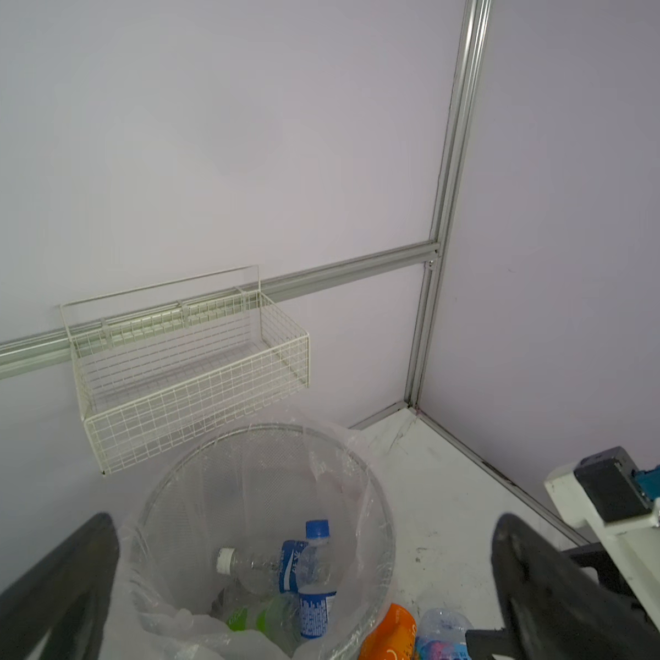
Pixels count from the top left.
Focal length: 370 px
Prompt: How far is the blue cap near column 315, row 526 laterally from where the fingertips are?
Response: 0.5 inches to the right

Prompt: Along the gripper's pointing direction, how far is the fingertip plane from the blue cap near column 315, row 526?
A. 5.9 inches B. 3.4 inches C. 10.1 inches
Response: C

